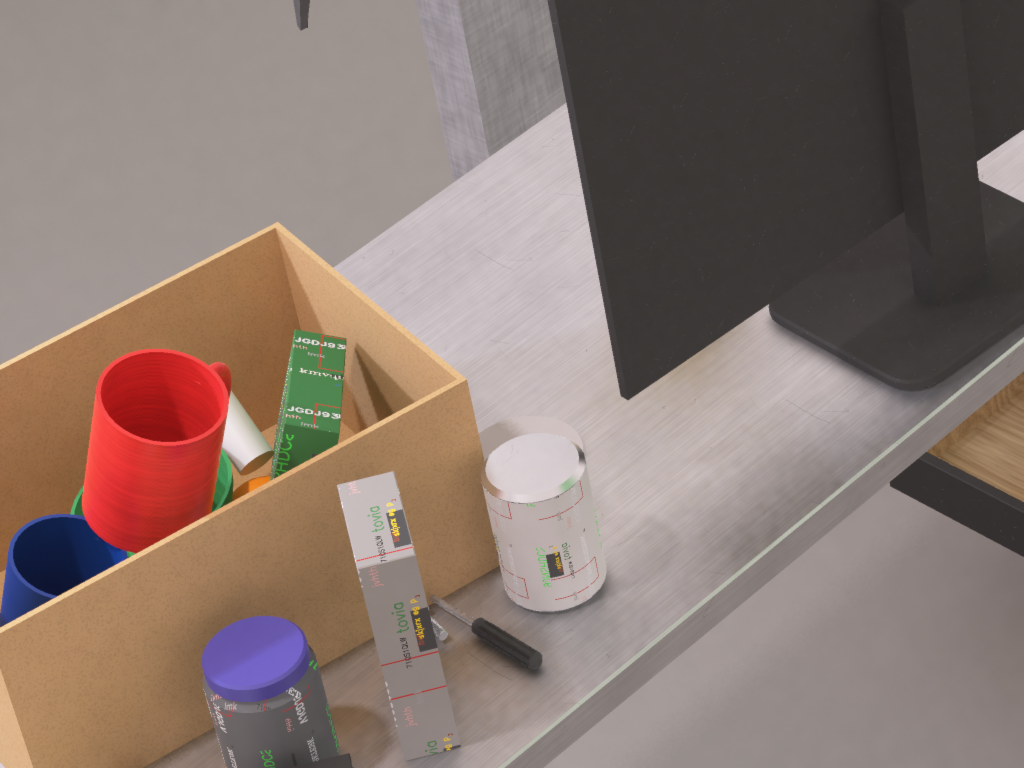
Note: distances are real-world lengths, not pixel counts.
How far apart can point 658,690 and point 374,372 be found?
1.103 metres

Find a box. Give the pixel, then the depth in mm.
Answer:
[399,615], 2533 mm

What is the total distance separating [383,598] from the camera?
252.2 centimetres

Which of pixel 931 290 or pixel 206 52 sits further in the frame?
pixel 206 52

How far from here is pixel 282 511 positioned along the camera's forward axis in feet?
8.571

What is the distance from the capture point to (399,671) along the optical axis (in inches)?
100.88

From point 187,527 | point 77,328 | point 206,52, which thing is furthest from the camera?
point 206,52

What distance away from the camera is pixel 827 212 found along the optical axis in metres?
2.800

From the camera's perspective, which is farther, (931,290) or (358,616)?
(931,290)

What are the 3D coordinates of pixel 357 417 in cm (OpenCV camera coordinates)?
(-11.6, 2.5, 287.3)

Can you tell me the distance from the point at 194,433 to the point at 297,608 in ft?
0.463

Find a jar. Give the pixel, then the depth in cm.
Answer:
(267, 695), 254.1 cm

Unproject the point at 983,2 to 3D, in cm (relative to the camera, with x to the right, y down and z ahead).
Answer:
(34.8, -28.1, 282.2)

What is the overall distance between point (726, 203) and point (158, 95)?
2.189 meters

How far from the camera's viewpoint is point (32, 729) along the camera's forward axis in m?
2.576

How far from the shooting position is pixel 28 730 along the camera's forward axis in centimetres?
257.5

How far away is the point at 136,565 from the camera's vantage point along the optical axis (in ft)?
8.403

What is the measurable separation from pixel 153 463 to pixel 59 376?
24.1 centimetres

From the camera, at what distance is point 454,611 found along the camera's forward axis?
2.710 m
